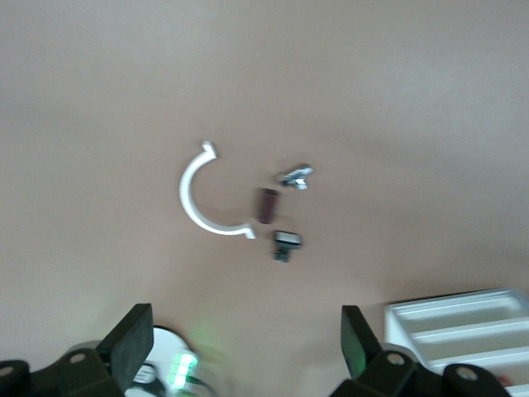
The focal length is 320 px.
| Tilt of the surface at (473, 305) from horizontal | 1 degree |
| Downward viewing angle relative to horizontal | 68 degrees |
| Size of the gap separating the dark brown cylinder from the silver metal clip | 1.7 centimetres |
